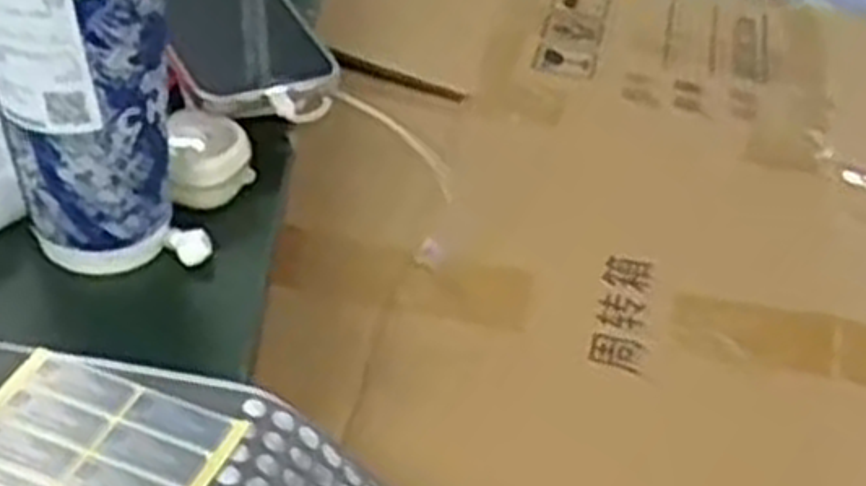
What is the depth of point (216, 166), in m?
0.606
